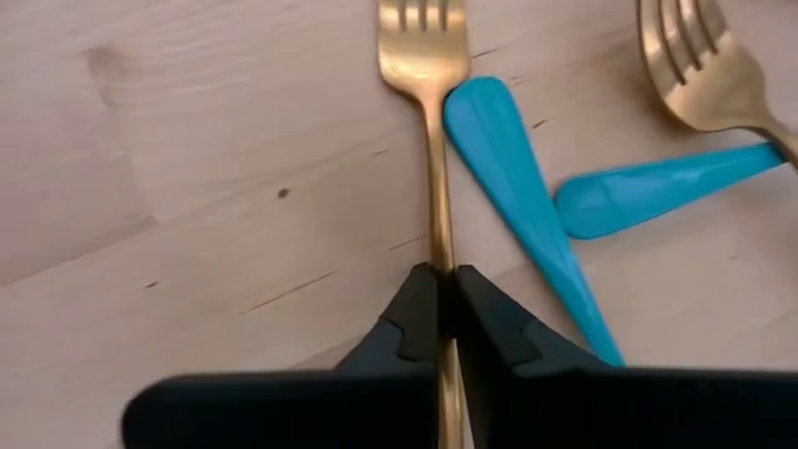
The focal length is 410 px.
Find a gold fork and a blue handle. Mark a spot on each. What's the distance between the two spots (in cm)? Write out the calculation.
Gold fork: at (705, 70), depth: about 10.1 cm
Blue handle: at (480, 112), depth: about 9.9 cm
Offset in the image plane: about 5.8 cm
Depth offset = 10.1 - 9.9 = 0.2 cm
Straight-line distance = sqrt(offset in the image plane^2 + depth offset^2) = sqrt(5.8^2 + 0.2^2) = 5.8 cm
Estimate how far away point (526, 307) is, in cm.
10.3
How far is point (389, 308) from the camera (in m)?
0.079
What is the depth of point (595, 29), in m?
0.102
